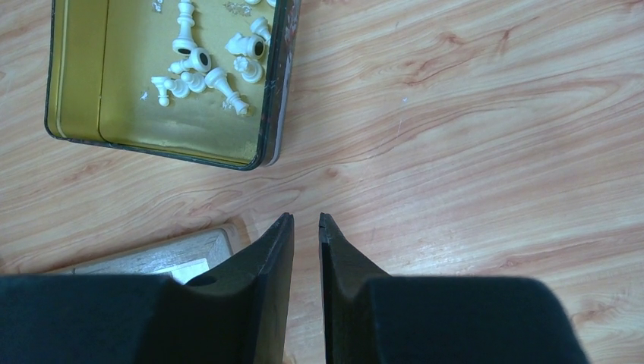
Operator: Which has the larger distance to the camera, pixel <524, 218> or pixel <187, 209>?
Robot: pixel <187, 209>
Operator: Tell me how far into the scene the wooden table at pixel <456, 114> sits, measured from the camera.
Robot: 10.1 in
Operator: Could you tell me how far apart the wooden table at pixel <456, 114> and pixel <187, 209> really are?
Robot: 9.5 in
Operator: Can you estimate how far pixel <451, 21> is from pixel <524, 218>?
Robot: 6.5 in
